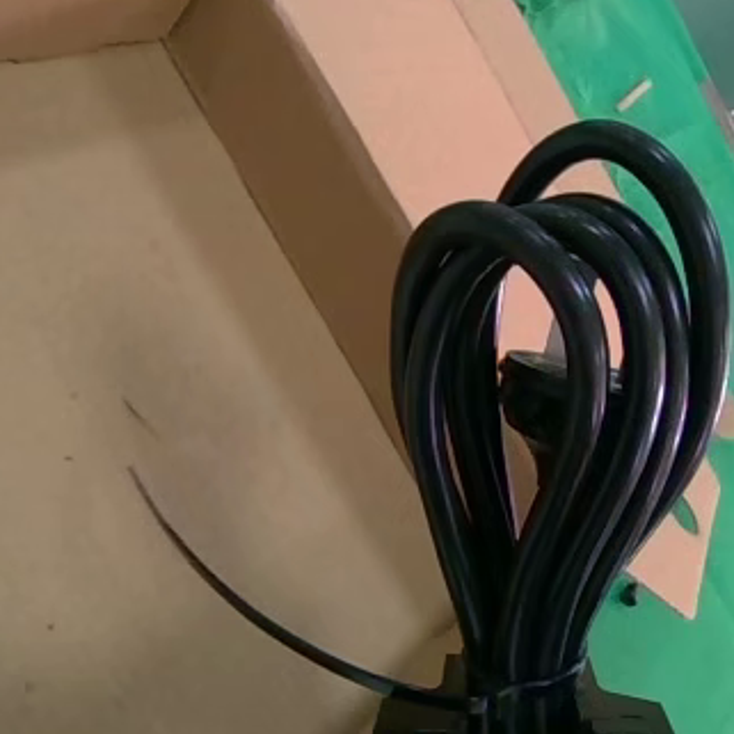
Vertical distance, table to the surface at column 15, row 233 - 0.0 cm
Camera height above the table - 24.7 cm
